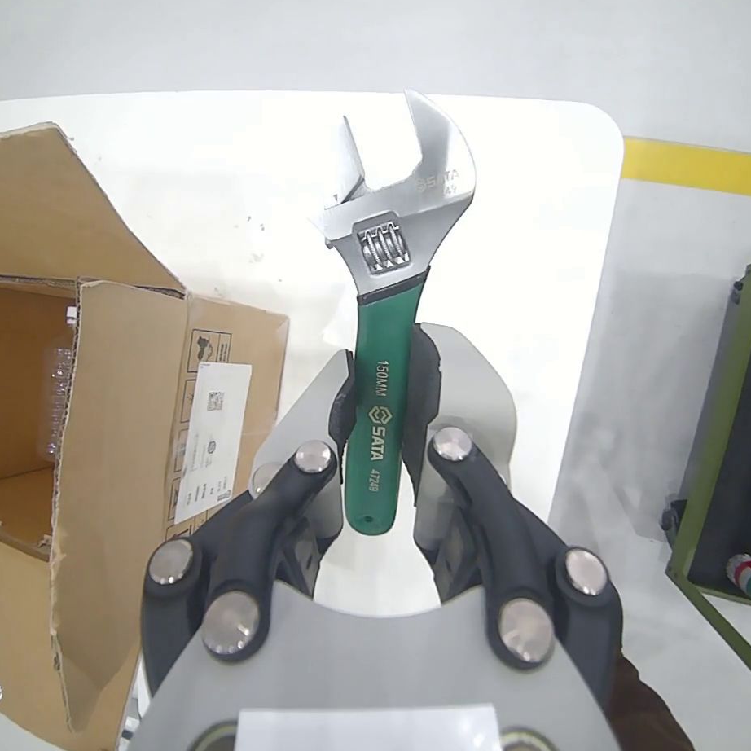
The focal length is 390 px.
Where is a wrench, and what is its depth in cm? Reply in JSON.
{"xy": [386, 234], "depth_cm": 10.2}
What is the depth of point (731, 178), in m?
0.832
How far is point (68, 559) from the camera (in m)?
0.183
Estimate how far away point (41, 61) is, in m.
1.347
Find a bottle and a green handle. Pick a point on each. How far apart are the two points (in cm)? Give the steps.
Bottle: pixel (60, 353), depth ~ 45.6 cm
Green handle: pixel (386, 320), depth ~ 11.2 cm
Difference in the image plane ~ 38.5 cm
Depth difference = 45.6 - 11.2 = 34.4 cm
Straight-line distance = sqrt(difference in the image plane**2 + depth difference**2) = sqrt(38.5**2 + 34.4**2) = 51.6 cm
